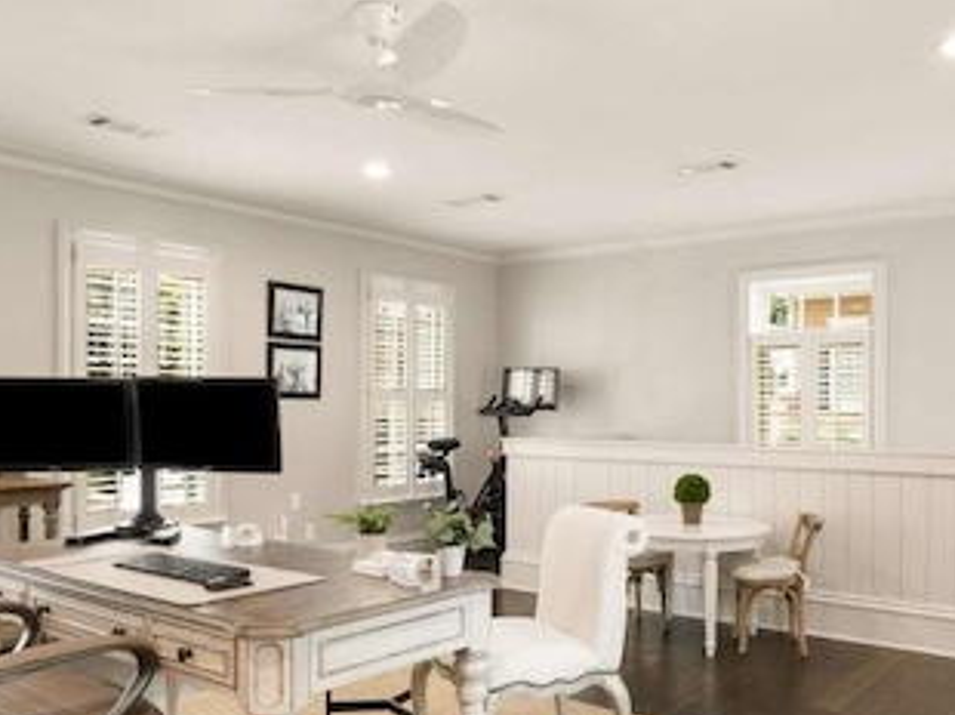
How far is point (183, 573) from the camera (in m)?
2.507
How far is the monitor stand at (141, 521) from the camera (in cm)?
307.6
